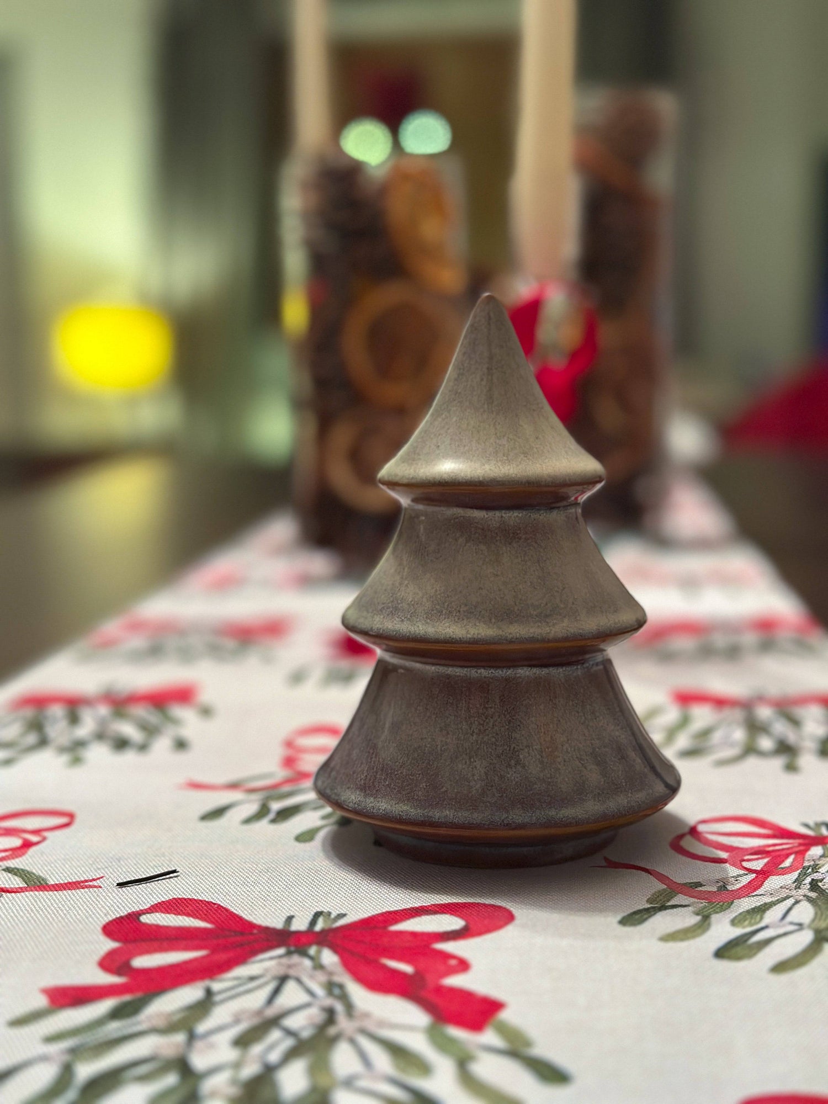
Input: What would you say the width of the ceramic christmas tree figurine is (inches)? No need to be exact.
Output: ~3 inches
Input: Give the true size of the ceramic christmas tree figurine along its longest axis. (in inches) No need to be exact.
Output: ~6 inches
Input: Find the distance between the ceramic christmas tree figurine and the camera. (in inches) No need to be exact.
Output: ~18 inches
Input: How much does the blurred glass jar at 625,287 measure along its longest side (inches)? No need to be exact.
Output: ~9 inches
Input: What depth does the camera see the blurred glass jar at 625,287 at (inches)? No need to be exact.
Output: ~41 inches
